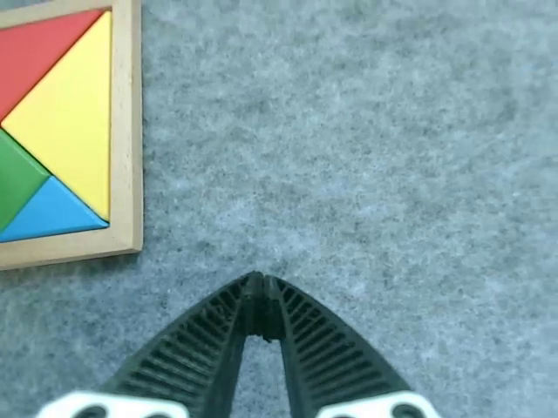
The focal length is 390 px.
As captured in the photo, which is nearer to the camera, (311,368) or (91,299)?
(311,368)

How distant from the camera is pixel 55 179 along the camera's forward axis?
0.156m

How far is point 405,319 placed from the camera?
135 millimetres

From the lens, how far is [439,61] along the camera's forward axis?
6.08 inches

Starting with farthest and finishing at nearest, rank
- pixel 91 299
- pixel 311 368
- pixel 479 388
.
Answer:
pixel 91 299
pixel 479 388
pixel 311 368

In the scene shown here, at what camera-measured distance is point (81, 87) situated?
0.164m

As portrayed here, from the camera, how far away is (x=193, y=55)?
0.172 m

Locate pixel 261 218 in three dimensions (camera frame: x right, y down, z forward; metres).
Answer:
(-0.011, 0.003, 0.150)

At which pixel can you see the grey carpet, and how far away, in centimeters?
[349,131], 15.3 centimeters

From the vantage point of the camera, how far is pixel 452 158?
0.477 ft

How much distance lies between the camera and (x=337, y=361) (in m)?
0.090

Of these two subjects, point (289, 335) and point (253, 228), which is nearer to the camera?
point (289, 335)

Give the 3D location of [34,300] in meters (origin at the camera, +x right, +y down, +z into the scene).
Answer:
(-0.101, 0.036, 0.156)

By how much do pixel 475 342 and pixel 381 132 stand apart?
0.265ft

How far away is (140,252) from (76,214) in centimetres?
2.8

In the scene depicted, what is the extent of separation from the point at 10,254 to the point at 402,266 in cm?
14.9

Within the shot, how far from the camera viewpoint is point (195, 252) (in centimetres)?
15.1

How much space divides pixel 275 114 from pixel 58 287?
11.0 centimetres
